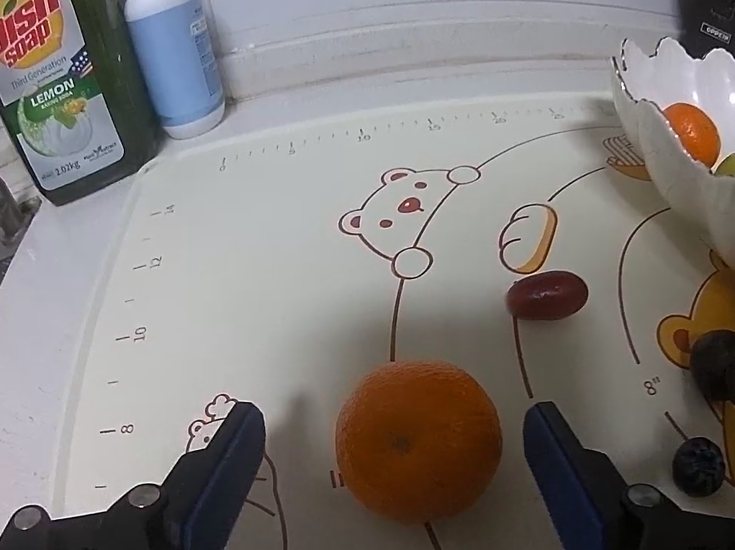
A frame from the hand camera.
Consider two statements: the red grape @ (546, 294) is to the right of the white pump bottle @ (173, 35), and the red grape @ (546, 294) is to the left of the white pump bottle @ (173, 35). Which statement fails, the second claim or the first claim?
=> The second claim.
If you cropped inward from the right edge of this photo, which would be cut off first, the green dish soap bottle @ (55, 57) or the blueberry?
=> The blueberry.
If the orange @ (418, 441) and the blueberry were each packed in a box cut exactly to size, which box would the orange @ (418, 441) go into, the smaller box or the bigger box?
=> The bigger box.
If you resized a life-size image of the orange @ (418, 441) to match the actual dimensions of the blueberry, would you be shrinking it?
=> Yes.
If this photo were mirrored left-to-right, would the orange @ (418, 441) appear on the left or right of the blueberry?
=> Right.
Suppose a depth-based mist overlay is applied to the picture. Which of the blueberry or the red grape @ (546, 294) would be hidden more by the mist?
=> The red grape.
